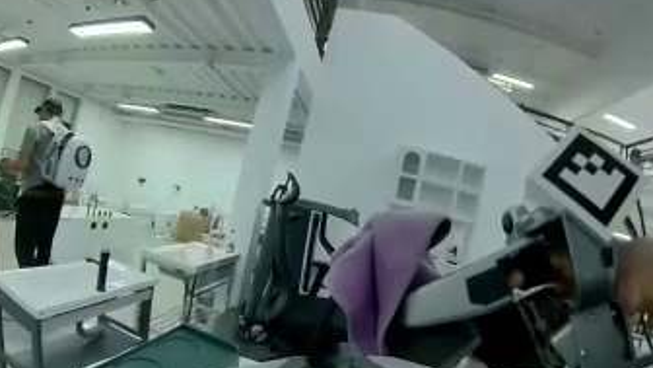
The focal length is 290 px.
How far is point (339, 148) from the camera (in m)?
3.272
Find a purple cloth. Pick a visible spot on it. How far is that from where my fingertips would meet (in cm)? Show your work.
Where the fingertips would meet: at (354, 354), depth: about 11.0 cm
Purple cloth: at (374, 271), depth: about 20.8 cm
Forward = object depth - fingertip depth = 20.8 - 11.0 = 9.8 cm
Right of the fingertips: about 2.1 cm
Down from the fingertips: about -1.6 cm
Straight-line distance = sqrt(forward^2 + right^2 + down^2) = sqrt(9.8^2 + 2.1^2 + (-1.6)^2) = 10.1 cm
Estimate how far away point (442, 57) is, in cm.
322.2
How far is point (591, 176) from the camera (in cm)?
15.4
